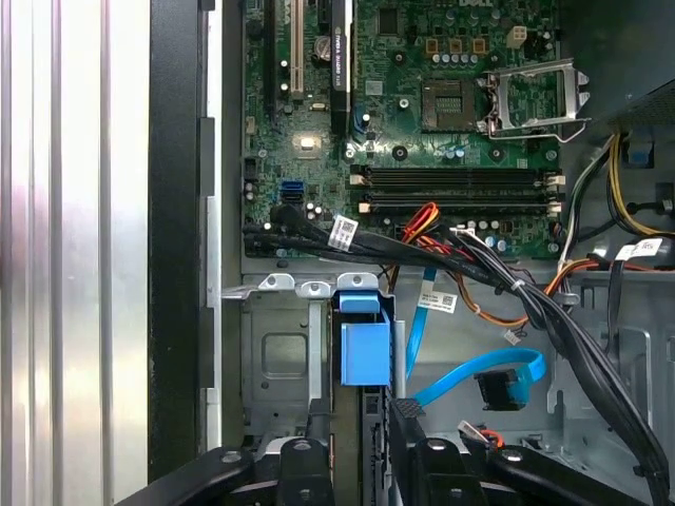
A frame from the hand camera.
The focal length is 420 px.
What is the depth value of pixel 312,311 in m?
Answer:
0.181
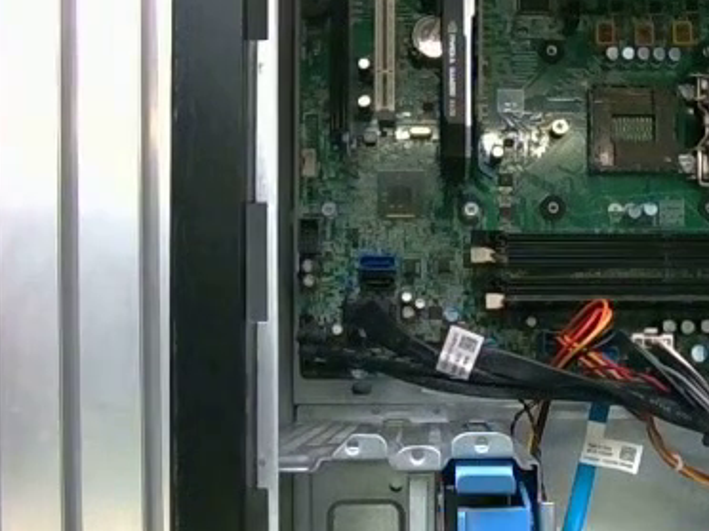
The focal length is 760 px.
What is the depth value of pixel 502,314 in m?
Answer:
0.348
